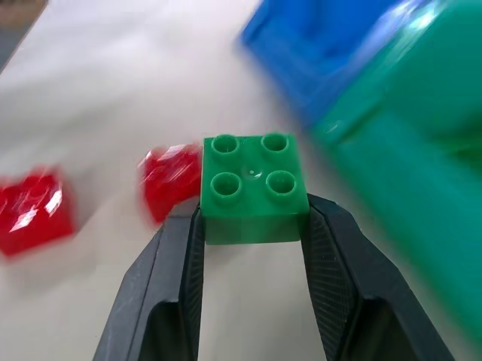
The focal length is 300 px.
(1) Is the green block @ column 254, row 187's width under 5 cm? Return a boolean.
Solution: true
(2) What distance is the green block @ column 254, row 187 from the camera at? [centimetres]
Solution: 8.9 cm
